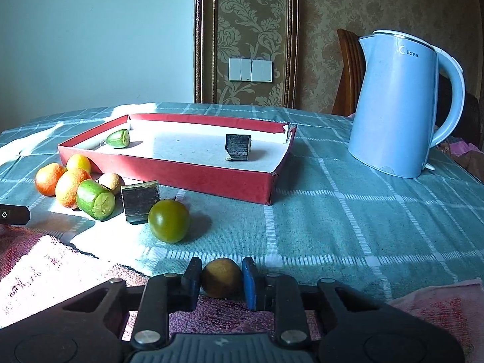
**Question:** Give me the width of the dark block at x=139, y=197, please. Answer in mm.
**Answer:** 31 mm.

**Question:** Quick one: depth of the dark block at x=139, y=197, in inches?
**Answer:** 8.1 in.

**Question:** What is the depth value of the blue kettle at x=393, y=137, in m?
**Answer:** 0.308 m.

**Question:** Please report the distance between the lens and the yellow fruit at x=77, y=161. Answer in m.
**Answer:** 0.274 m.

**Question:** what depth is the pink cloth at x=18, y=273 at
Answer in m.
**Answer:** 0.135 m.

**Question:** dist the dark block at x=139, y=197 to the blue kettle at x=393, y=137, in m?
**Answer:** 0.363 m.

